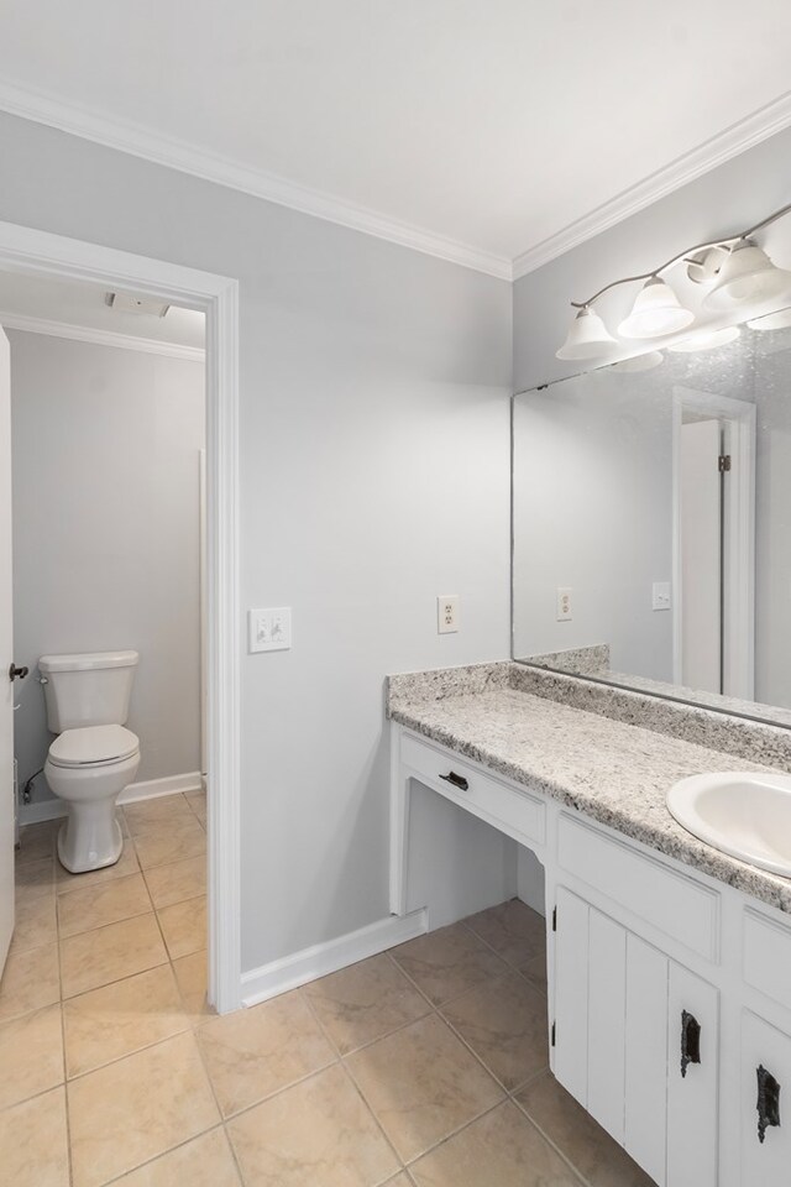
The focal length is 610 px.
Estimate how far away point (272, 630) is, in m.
1.713
